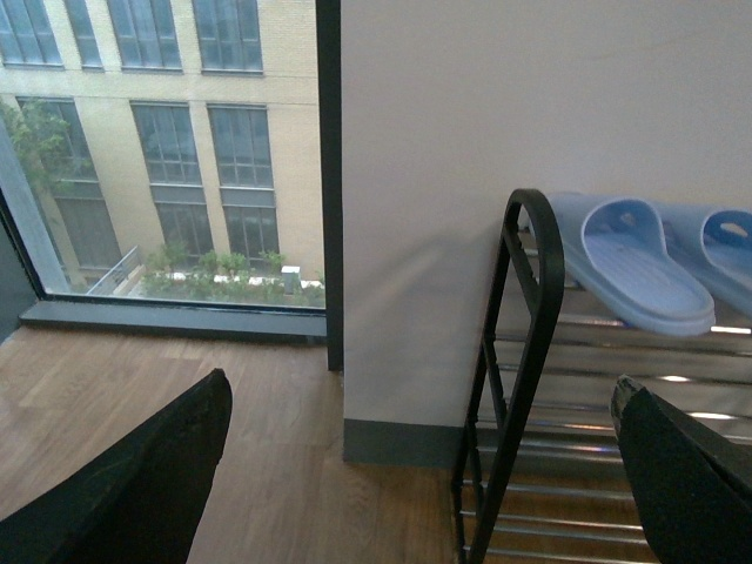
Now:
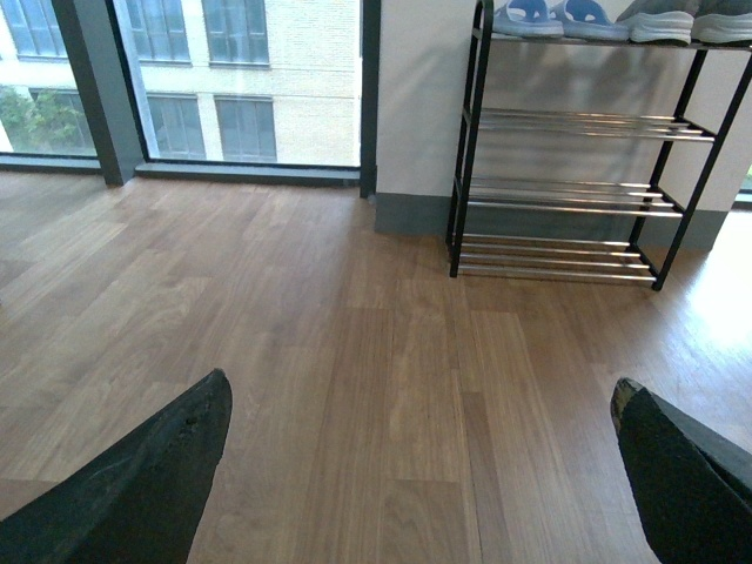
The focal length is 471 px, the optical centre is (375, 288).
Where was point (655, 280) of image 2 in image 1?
hidden
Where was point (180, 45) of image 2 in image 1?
[174, 50]
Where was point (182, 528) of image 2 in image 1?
on the gripper
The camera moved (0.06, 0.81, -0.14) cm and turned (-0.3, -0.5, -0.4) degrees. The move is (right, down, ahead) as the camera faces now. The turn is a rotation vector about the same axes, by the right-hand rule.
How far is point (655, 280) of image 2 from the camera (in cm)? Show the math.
Match in image 1: hidden, so can't triangulate
Depth by eye ≈ 106.2 cm
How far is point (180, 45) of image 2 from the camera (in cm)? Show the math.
Match in image 1: (174, 50)
Lens distortion: small
With the camera's turn undone = (174, 50) rotated by (0.3, 0.5, 0.4) degrees = (180, 46)
Disparity in y = 46 − 45 = 1 px, too small to triangulate
Depth by eye ≈ 149.6 cm
